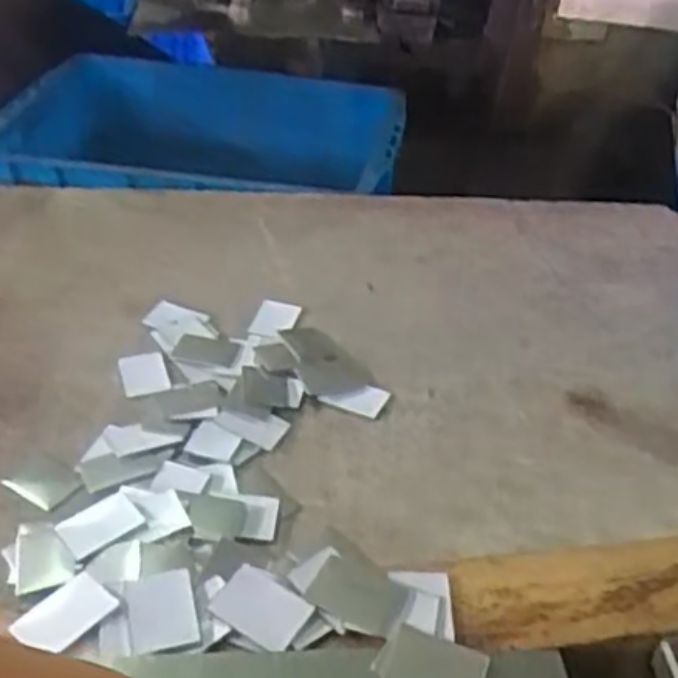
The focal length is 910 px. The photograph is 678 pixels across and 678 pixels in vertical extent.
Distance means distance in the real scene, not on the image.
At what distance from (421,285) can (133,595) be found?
16.77 inches

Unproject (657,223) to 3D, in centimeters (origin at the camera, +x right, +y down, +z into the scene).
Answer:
(32.9, -11.9, 93.3)

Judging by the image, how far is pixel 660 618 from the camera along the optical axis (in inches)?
19.65

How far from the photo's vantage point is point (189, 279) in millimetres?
801

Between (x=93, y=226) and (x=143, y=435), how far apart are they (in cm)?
30.8

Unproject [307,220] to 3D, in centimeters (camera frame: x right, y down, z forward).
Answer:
(-3.1, -11.7, 89.2)

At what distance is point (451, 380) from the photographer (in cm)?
71.5

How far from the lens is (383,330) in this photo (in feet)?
2.513

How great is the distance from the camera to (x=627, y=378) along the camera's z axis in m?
0.729

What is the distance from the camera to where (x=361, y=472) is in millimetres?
629

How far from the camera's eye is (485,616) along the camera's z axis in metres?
0.493

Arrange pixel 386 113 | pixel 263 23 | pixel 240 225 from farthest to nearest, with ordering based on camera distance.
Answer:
1. pixel 263 23
2. pixel 386 113
3. pixel 240 225

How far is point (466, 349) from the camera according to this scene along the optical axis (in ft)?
2.458

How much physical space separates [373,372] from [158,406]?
0.168 metres

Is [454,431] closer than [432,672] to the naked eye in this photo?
No

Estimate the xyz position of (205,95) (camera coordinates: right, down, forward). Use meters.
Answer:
(-0.181, -0.330, 1.221)

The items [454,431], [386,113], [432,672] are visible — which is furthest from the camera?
[386,113]

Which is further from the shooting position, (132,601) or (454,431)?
(454,431)

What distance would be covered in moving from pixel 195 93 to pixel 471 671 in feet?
3.129

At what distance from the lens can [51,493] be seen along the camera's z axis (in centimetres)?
60.5

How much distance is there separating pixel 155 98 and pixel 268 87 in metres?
0.171

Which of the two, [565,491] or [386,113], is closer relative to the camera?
[565,491]

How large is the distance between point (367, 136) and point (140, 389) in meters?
0.573
